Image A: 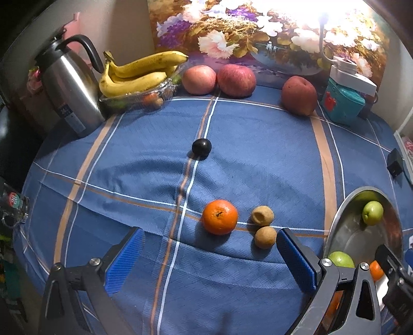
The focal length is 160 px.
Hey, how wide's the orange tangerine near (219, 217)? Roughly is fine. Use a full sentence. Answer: From the image, the width of the orange tangerine near (219, 217) is estimated at 4 cm.
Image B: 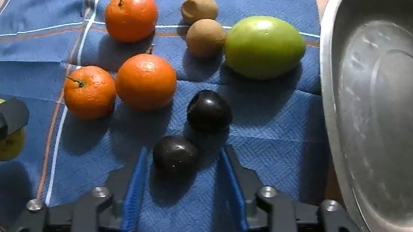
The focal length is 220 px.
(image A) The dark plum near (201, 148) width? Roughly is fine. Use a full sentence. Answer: From the image, the width of the dark plum near (201, 148) is estimated at 3 cm.
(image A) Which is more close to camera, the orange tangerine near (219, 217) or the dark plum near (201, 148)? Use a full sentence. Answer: In the comparison between the orange tangerine near (219, 217) and the dark plum near (201, 148), the closer to the camera is the orange tangerine.
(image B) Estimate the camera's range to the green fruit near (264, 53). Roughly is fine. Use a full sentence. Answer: The image puts the green fruit near (264, 53) at a depth of 11 cm.
